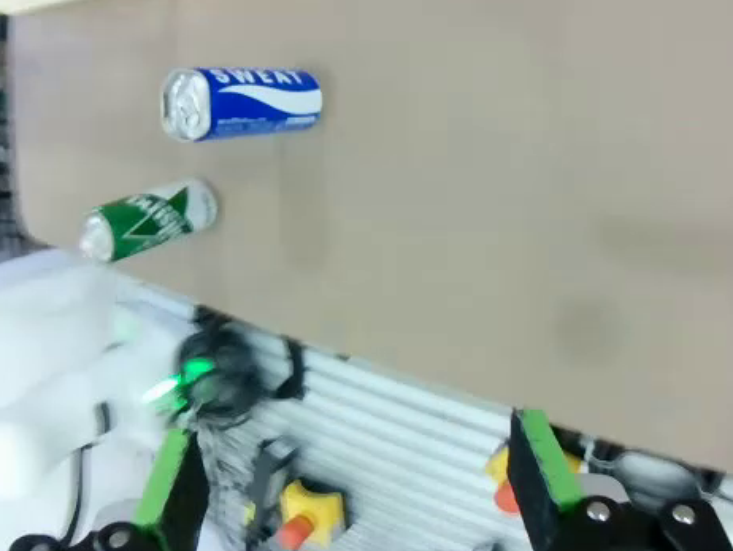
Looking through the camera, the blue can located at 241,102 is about 0.378 metres away.
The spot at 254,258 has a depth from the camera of 0.546 metres.
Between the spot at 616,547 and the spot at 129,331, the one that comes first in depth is the spot at 616,547.
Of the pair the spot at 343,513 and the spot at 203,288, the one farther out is the spot at 343,513.
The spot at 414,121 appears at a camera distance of 0.425 metres.
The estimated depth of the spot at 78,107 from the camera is 0.636 metres.
